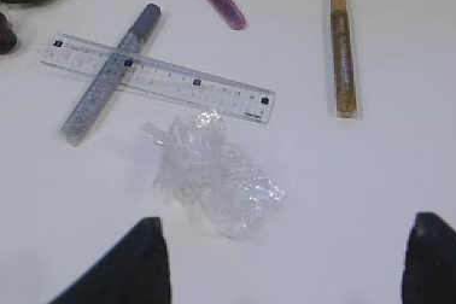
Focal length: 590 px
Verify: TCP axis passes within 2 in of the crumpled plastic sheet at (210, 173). no
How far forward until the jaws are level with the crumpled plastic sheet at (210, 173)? 23.5 cm
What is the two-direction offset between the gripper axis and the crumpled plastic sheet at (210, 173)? 4.4 cm left and 12.5 cm down
